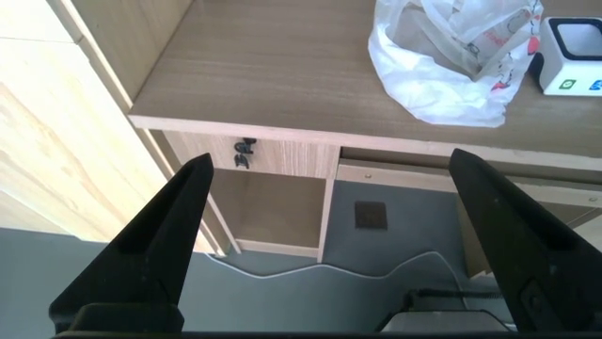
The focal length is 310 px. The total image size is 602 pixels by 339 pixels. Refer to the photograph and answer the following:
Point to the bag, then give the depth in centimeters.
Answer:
[451, 56], 52.5 centimeters

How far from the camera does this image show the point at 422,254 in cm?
106.9

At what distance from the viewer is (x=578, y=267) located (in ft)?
0.24

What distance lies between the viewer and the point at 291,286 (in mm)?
1018

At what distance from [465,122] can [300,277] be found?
29.62 inches

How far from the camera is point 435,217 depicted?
1.14 meters

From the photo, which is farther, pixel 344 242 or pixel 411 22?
pixel 344 242

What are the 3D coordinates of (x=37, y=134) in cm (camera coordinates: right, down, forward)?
(-45.4, -7.8, 54.3)

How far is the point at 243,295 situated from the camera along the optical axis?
1.00 m

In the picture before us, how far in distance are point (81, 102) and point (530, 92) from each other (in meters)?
0.68

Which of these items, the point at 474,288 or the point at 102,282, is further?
the point at 474,288

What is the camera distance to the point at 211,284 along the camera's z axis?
40.22 inches

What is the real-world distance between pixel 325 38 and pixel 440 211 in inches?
33.41

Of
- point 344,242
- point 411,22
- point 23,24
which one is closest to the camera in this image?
point 23,24

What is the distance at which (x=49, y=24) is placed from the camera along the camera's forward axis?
35.3 cm

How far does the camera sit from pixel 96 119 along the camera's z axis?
0.49m

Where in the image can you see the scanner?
(574, 56)

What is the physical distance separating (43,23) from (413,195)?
1.14 m

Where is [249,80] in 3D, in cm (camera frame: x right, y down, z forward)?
(-7.9, -15.5, 49.6)
